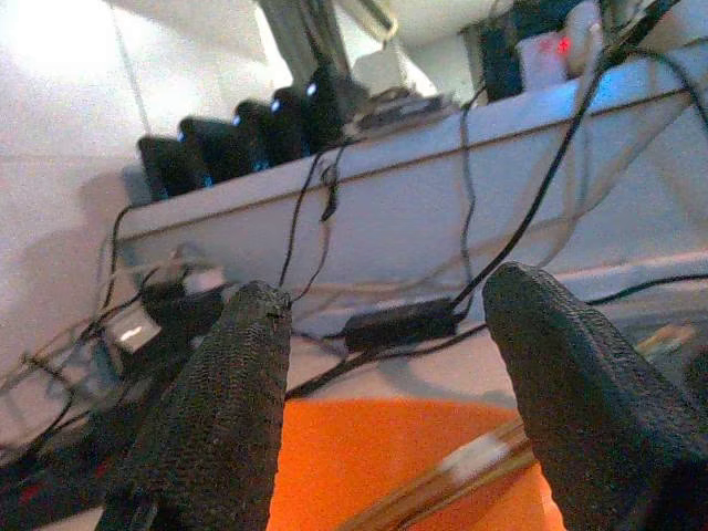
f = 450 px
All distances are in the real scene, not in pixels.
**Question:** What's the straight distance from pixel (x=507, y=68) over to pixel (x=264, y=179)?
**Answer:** 31.7 centimeters

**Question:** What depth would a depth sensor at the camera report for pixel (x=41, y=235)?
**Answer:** 58.2 centimeters

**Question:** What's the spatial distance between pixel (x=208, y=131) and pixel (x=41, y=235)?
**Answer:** 26.3 centimeters

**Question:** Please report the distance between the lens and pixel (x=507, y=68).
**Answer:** 50.8 centimeters

